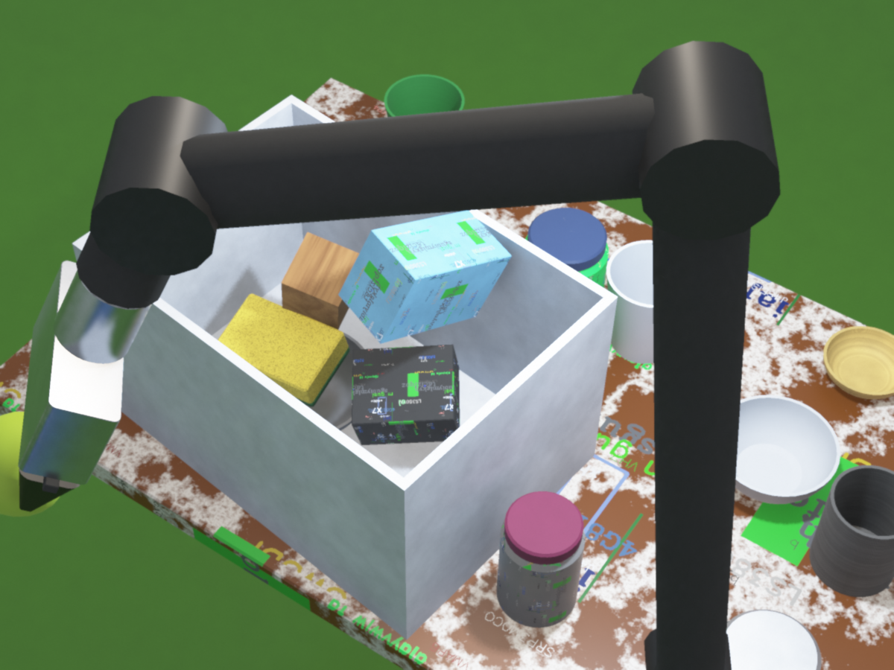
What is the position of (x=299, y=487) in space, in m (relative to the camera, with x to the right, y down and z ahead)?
(-0.122, 0.127, 1.245)

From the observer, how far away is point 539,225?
4.576ft

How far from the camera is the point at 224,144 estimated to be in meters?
0.778

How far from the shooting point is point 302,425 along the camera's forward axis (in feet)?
3.829

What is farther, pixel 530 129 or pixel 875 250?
pixel 875 250

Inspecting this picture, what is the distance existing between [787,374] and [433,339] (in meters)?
0.349

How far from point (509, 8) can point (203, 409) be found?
1.891m

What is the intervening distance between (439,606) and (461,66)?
1758 millimetres

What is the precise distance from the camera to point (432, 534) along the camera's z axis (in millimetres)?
1199

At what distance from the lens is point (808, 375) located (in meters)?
1.473

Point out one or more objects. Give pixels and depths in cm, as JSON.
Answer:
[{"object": "bowl", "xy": [861, 362], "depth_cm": 148.0}]

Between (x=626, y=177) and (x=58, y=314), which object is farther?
(x=58, y=314)

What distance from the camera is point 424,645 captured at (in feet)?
4.180

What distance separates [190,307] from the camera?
1.441 metres

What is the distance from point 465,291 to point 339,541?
0.771 feet

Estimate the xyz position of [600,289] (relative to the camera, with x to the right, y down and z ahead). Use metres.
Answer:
(0.127, -0.037, 1.245)

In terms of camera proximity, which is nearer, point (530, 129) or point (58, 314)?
point (530, 129)

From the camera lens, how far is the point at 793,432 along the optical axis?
1406 millimetres
